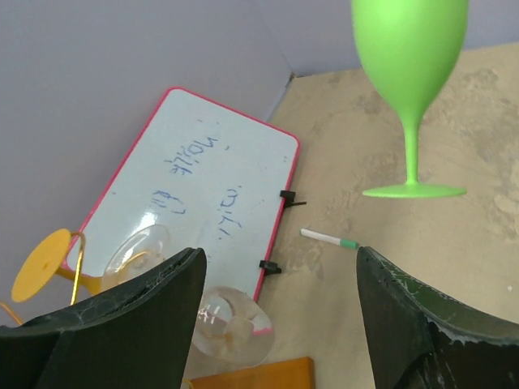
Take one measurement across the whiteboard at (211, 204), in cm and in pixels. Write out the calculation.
Real size ≈ 29.7 cm
Edge pixels: (115, 176), (277, 223)
Size in pixels = sqrt((277 - 115)^2 + (223 - 176)^2) = 169 px
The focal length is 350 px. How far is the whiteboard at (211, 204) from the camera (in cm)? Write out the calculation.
Depth = focal length * real size / size in pixels = 350 * 29.7 / 169 = 61.5 cm
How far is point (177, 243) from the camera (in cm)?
57.8
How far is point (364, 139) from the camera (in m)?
0.733
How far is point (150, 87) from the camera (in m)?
0.696
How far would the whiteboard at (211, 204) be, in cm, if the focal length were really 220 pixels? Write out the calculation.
Depth = focal length * real size / size in pixels = 220 * 29.7 / 169 = 38.7 cm
